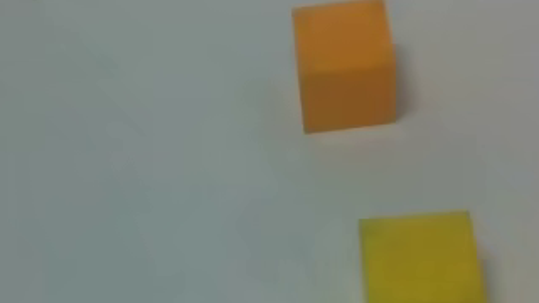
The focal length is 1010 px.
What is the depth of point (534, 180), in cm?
42.1
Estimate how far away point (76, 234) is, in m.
0.451
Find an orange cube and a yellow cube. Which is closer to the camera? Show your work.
Orange cube: at (346, 63), depth ~ 43.0 cm
Yellow cube: at (425, 285), depth ~ 36.0 cm
Compare the depths: 36.0 < 43.0
Closer to the camera: yellow cube
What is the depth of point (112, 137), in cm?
48.2
